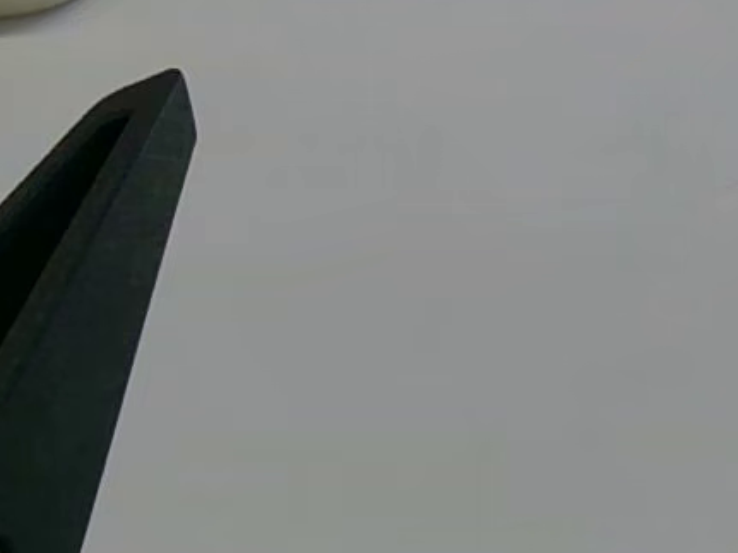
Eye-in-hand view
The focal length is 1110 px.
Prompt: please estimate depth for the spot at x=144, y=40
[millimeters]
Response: Roughly 384 millimeters from the viewpoint.

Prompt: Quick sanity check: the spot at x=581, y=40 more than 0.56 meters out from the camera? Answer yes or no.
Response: no

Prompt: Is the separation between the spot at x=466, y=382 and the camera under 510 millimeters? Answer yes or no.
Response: yes

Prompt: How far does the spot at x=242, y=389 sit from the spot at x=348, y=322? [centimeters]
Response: About 3.1 centimeters.

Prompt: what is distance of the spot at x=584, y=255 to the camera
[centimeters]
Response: Around 29.5 centimeters.

